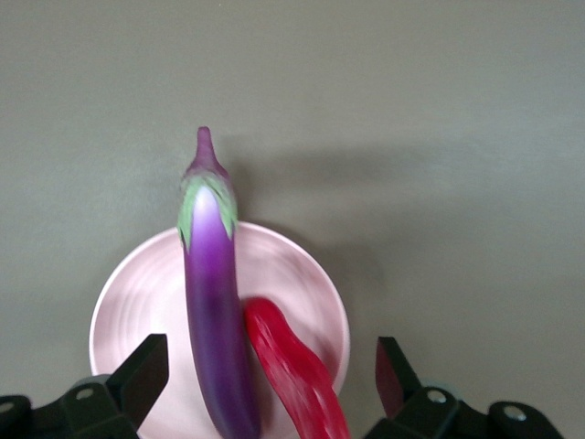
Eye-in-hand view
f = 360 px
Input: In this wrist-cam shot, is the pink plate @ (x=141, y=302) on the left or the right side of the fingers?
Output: Left for the pink plate @ (x=141, y=302).
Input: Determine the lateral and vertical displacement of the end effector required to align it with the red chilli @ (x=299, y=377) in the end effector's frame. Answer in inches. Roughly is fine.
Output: It's 1 inch to the right and 2 inches down in the gripper's frame.
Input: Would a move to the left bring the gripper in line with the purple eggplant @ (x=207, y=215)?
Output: Yes
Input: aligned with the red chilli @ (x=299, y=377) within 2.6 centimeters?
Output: No
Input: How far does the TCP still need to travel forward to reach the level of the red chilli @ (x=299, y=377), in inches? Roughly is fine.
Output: The red chilli @ (x=299, y=377) is 3 inches ahead.
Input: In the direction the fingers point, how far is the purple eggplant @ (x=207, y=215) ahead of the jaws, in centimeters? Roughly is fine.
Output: The purple eggplant @ (x=207, y=215) is 6 centimeters ahead.
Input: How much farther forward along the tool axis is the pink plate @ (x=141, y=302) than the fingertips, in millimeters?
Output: Approx. 122 millimeters.
